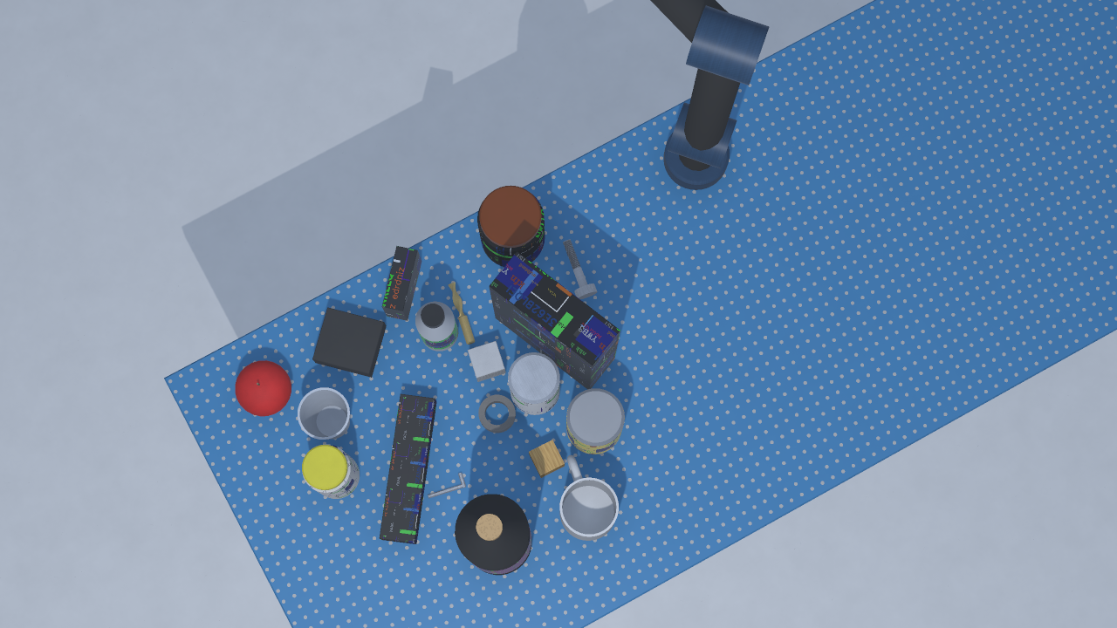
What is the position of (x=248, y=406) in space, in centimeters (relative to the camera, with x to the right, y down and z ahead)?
(-40.4, 12.1, 225.6)

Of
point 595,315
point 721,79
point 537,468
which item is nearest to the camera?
point 721,79

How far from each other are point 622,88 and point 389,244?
507mm

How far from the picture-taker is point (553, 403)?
227.2cm

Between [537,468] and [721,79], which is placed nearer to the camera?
[721,79]

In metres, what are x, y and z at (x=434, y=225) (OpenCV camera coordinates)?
(-0.222, -0.158, 3.084)

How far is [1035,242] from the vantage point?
2.35 m

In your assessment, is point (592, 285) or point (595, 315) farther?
point (592, 285)

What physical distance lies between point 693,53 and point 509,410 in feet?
2.06

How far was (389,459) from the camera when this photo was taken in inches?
90.42

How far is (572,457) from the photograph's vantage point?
222.6 cm

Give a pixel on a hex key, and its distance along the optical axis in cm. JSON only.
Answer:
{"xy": [449, 489], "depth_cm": 228.4}

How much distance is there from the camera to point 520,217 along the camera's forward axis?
7.293 ft

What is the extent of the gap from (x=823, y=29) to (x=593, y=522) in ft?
2.48

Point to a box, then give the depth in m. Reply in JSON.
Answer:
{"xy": [407, 469], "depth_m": 2.256}

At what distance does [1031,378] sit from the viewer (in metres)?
3.03

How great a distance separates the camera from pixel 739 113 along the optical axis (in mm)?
2383

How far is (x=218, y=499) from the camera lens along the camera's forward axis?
299.6 cm

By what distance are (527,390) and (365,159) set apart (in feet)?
3.40
